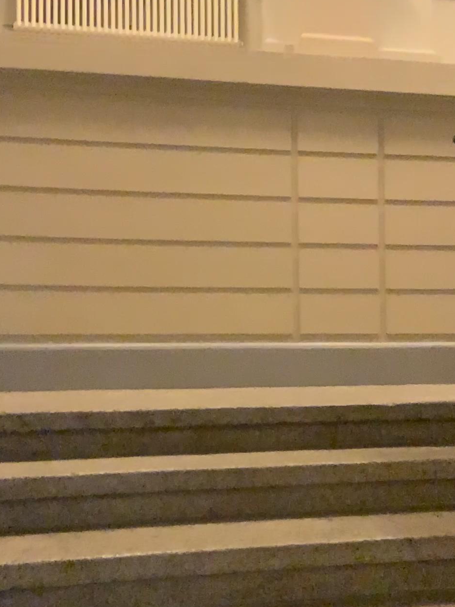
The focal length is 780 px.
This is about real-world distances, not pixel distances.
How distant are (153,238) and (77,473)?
2965mm

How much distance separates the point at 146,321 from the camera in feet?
16.1

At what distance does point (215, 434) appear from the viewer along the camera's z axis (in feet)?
8.04

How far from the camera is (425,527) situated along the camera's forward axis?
1.96m

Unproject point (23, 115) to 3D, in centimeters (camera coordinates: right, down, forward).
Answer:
(-126, -116, 486)

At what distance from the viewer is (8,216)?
4.77 m

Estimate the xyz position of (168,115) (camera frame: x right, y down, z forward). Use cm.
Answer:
(-38, -121, 507)

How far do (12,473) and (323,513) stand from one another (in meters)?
0.87

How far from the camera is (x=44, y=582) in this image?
1.76m

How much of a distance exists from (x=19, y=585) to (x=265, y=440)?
0.93 meters

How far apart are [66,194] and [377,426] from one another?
291 centimetres

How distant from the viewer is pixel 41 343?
4713mm

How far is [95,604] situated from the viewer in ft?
5.84

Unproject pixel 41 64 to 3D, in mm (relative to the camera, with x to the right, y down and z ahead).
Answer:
(-1147, -1470, 4881)

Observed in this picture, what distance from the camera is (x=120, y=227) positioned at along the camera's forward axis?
4.91 meters

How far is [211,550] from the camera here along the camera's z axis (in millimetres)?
1847
